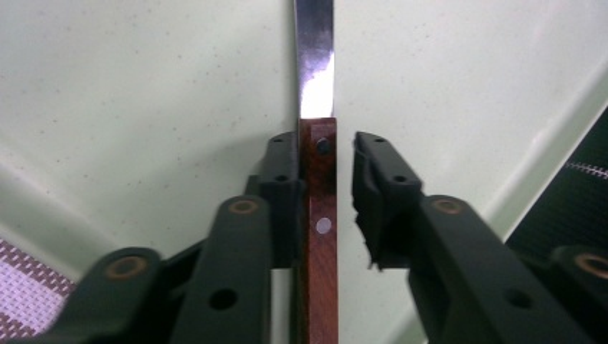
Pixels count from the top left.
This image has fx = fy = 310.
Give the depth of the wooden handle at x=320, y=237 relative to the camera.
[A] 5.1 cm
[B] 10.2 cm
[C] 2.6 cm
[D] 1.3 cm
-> [B] 10.2 cm
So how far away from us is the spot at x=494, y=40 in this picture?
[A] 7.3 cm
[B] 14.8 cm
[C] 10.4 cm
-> [B] 14.8 cm
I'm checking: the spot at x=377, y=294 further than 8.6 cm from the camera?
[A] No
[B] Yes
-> [B] Yes
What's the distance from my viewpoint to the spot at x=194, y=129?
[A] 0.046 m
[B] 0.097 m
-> [B] 0.097 m
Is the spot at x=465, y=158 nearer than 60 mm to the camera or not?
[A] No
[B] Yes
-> [A] No
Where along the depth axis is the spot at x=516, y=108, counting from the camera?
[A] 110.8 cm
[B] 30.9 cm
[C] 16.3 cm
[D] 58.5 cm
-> [C] 16.3 cm
